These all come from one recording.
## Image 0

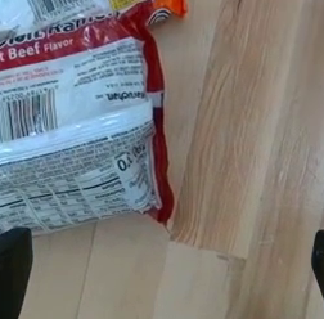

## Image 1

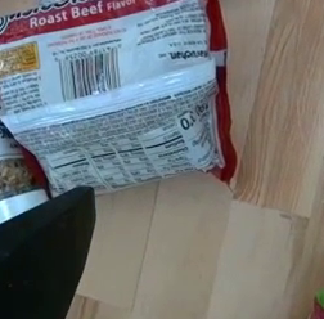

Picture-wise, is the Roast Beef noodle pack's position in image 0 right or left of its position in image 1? left
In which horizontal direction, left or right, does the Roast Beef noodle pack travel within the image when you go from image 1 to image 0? left
